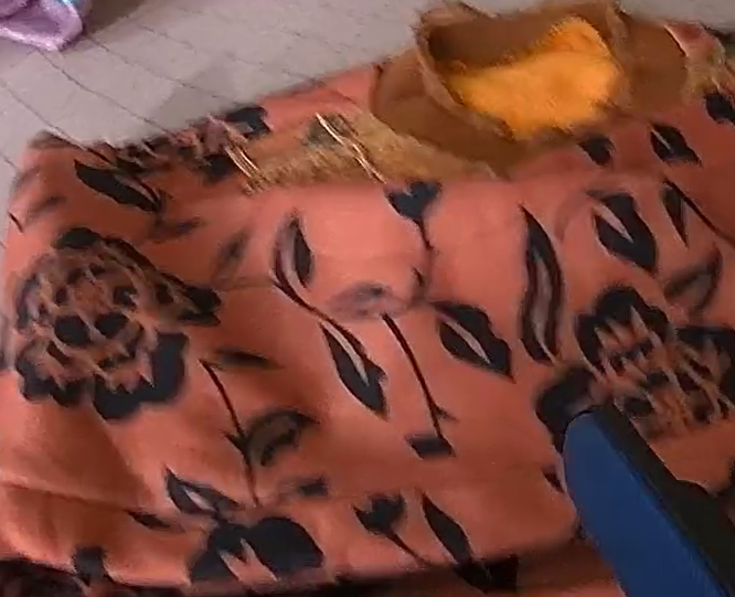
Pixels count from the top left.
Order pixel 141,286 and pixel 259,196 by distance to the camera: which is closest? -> pixel 141,286
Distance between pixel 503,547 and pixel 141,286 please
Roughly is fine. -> 130 mm
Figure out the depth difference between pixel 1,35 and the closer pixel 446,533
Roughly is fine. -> 243 mm
